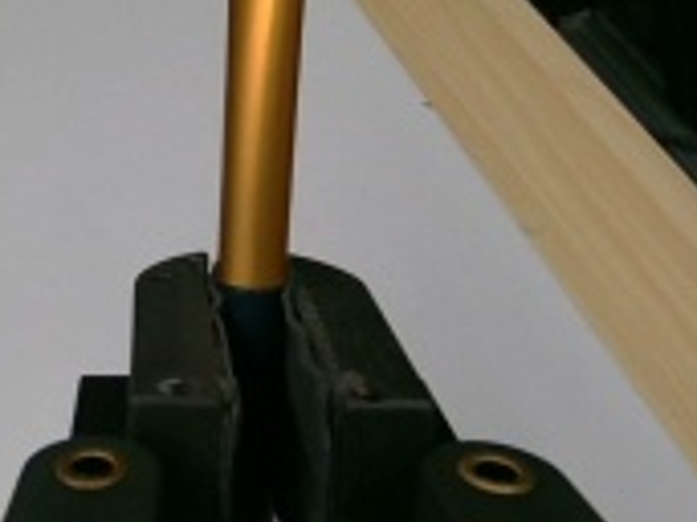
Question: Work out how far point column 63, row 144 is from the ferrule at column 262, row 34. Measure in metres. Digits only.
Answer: 0.320

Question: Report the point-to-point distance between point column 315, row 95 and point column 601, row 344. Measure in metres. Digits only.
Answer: 0.163

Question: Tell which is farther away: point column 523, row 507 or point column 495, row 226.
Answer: point column 495, row 226

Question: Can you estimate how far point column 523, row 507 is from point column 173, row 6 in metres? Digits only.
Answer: 0.415

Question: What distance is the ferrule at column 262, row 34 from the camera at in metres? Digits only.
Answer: 0.085

